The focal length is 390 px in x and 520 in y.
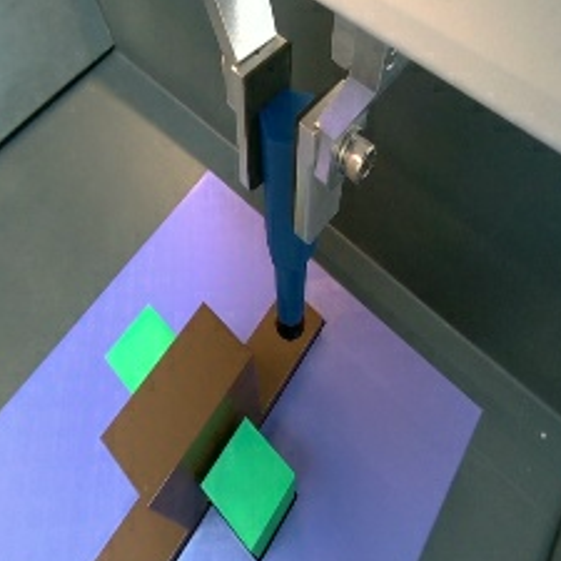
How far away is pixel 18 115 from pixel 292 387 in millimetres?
373

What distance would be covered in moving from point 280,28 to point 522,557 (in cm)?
32.4

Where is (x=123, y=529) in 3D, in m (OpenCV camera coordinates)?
(-0.084, 0.100, 0.204)

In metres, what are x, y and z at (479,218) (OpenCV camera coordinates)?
(0.135, -0.032, 0.267)

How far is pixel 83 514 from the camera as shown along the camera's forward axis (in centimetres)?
21.6

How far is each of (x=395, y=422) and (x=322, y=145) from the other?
164 millimetres

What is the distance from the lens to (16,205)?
0.366 meters

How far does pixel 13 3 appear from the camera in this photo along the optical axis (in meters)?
0.395

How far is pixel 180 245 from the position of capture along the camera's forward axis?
0.283 meters

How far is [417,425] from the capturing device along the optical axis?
23.3 centimetres

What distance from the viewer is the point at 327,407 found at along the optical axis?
238 millimetres

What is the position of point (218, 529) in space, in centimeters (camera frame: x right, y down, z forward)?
(-3.4, 10.3, 21.3)

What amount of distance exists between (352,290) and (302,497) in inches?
5.75

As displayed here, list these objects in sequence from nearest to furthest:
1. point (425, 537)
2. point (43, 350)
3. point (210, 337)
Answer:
1. point (210, 337)
2. point (425, 537)
3. point (43, 350)

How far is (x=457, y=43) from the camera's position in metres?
0.066

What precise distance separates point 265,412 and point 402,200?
0.160 metres

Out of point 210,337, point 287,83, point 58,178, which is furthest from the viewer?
point 58,178

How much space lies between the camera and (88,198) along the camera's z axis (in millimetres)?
369

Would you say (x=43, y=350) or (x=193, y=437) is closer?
(x=193, y=437)

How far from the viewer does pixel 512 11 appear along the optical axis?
0.196 ft

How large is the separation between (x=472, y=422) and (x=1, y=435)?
0.286 metres

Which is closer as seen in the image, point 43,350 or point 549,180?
point 549,180
